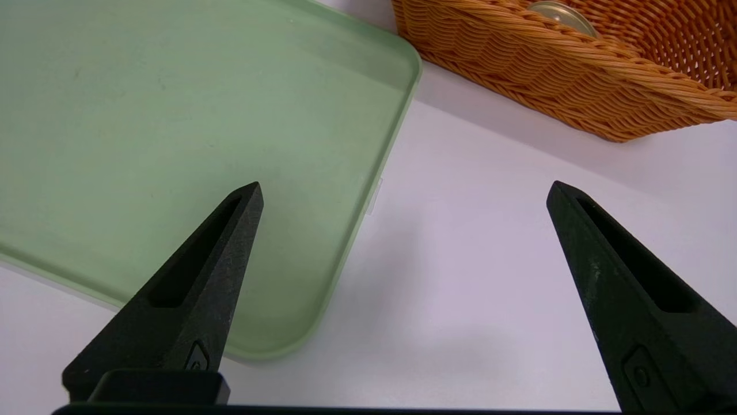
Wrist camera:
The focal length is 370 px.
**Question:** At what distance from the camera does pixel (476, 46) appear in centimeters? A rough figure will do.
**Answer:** 28

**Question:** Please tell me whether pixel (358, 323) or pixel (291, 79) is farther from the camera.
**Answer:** pixel (291, 79)

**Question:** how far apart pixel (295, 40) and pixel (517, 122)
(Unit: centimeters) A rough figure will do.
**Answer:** 20

